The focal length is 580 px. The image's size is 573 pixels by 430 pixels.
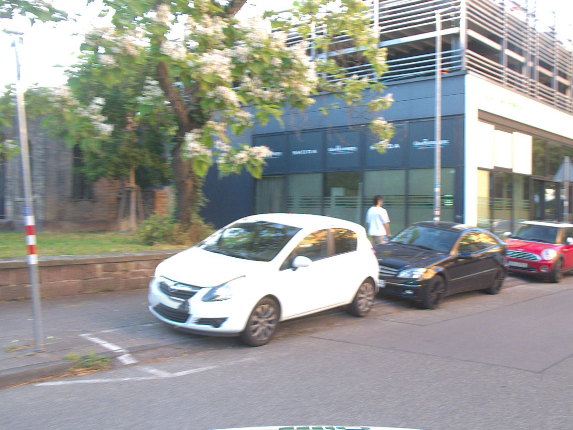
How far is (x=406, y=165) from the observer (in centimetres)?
1971

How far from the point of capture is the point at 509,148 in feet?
68.7

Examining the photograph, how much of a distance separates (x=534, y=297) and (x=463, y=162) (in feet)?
24.9

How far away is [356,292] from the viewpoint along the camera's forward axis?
8.94 m

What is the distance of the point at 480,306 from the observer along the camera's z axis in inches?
411

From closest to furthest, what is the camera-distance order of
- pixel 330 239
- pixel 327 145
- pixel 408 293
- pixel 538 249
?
pixel 330 239 < pixel 408 293 < pixel 538 249 < pixel 327 145

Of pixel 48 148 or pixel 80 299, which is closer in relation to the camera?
pixel 80 299

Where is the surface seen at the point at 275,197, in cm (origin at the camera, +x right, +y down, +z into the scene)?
(-56, -83, 2886)

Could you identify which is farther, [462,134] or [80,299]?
[462,134]

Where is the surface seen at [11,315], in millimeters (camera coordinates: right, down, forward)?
(-3706, 1295, 7845)

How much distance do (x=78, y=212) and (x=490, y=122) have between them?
56.5 ft

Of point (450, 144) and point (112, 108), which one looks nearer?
point (450, 144)

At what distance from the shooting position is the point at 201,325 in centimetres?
694

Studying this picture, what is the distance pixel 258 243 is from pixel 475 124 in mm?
12857

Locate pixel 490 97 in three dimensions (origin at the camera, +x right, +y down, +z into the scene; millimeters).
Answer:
(6928, -3802, 19516)

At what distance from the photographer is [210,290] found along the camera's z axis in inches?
273

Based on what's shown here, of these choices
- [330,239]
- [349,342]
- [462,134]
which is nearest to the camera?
[349,342]

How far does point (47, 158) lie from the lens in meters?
24.0

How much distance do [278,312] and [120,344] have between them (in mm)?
1965

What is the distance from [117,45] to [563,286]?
11312 mm

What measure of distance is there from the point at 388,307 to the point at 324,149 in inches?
489

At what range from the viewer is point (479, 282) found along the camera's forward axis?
11.7 metres

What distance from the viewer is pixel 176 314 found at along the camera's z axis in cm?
700
